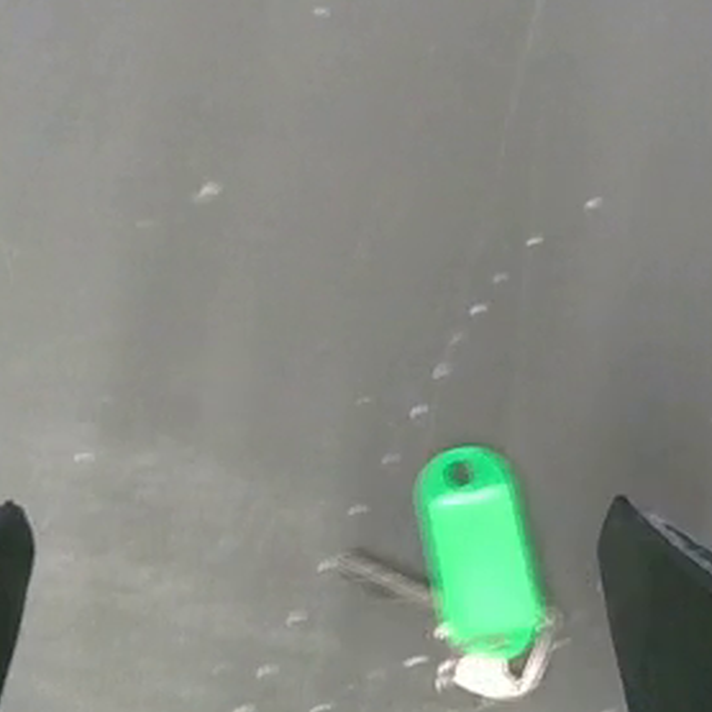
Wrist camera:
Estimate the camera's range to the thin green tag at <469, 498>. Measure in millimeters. 233mm
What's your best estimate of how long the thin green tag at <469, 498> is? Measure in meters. 0.048m
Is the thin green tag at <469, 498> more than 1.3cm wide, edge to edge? yes
